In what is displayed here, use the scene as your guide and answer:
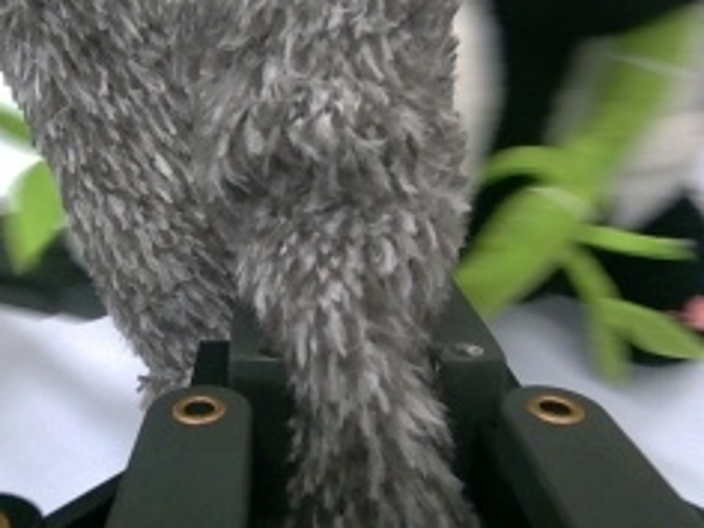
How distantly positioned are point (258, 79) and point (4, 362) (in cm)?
29.7

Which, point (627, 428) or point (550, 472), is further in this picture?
point (627, 428)

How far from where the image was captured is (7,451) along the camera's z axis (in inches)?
11.48

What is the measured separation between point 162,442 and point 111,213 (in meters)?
0.048

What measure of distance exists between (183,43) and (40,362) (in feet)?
0.889

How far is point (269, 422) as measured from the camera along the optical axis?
3.07 inches

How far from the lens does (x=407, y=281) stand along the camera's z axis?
0.082 meters

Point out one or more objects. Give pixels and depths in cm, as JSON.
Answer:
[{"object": "fuzzy grey sock", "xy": [281, 165], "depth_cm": 8.3}]

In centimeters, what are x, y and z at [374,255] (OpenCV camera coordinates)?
(0.3, -0.1, 8.1)

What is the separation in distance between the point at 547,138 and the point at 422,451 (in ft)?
0.388

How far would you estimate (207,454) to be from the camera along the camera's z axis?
0.208 ft

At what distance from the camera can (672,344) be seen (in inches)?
8.68

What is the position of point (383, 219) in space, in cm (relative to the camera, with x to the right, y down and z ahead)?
(0.4, -0.6, 8.3)

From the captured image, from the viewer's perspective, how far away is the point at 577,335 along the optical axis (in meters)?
0.257

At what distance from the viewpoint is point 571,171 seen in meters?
0.172

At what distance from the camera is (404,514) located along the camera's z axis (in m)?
0.074

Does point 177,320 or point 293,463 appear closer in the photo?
point 293,463
